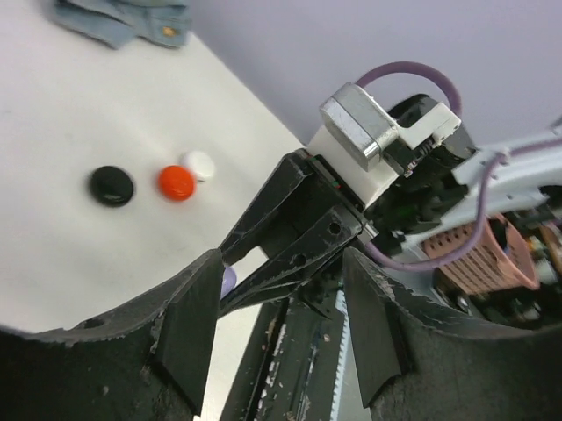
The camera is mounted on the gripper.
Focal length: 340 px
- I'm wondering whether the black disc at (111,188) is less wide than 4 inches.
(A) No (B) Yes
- B
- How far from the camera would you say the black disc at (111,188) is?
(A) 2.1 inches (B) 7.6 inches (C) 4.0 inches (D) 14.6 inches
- D
